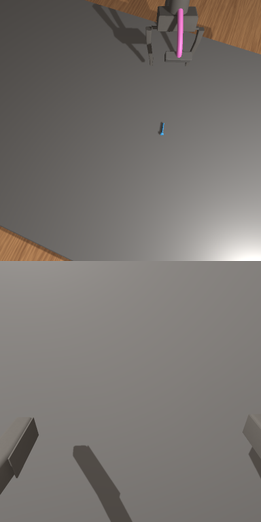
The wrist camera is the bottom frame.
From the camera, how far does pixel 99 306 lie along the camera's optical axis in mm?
108

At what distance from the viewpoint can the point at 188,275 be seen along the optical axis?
104 millimetres

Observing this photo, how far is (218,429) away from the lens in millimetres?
134

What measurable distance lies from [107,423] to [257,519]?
0.444ft

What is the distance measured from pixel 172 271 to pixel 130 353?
0.044 m

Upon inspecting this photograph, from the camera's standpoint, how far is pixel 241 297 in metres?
0.108

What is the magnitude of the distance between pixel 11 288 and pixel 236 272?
109 millimetres

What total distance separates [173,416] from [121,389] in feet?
0.118

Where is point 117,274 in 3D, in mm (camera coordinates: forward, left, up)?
(103, 6, 56)

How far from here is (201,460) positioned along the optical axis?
142 millimetres

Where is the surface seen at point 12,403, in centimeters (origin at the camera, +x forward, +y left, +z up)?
(12.5, 6.9, -0.7)

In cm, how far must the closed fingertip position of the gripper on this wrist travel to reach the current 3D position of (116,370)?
3.4

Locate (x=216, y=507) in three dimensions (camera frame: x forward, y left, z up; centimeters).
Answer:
(15.6, -6.2, -8.3)

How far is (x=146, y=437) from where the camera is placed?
0.135m

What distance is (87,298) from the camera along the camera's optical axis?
10.6cm

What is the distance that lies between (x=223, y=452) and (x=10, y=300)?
15.0cm

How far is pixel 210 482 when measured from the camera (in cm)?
14.8

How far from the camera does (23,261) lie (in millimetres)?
100

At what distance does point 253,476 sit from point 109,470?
9.7 centimetres
